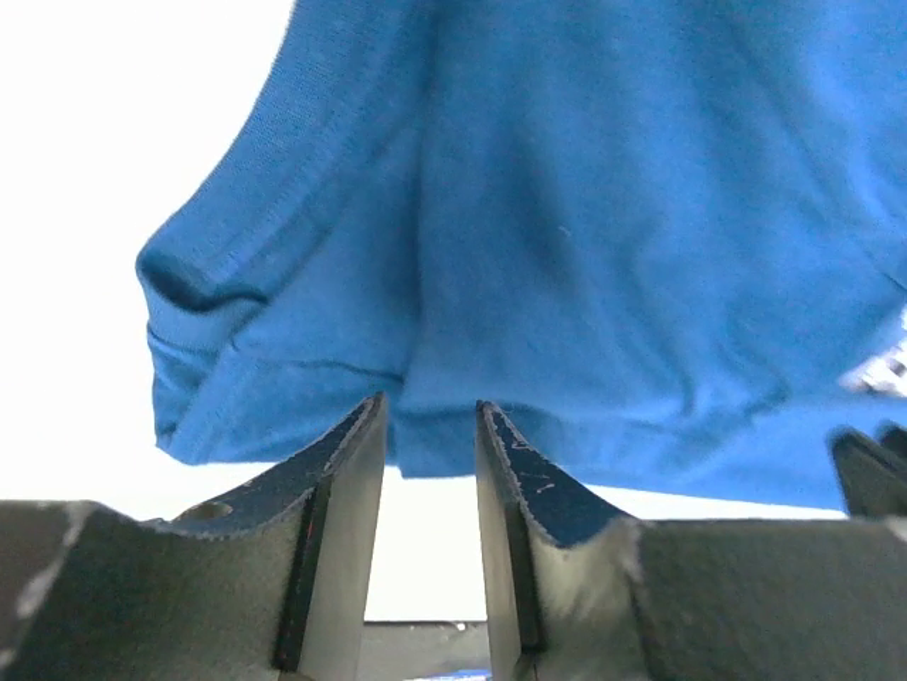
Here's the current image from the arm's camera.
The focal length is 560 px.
TCP lateral offset to the navy fabric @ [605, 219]	Right: 5.4 centimetres
